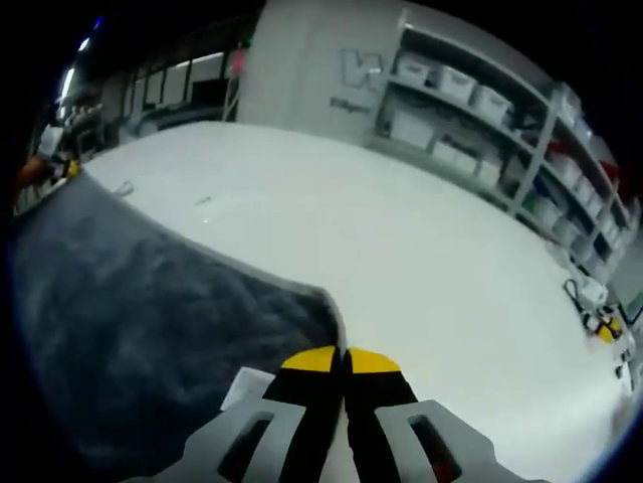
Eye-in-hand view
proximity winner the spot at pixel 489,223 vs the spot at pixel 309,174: The spot at pixel 309,174
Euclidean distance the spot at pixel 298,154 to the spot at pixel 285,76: 219.0 cm
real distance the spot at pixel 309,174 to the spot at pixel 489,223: 42.7 cm
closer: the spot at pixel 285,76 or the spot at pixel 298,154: The spot at pixel 298,154
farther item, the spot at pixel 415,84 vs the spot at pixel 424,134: The spot at pixel 424,134
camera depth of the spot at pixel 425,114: 173.6 cm
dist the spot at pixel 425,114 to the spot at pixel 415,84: 68.3 cm
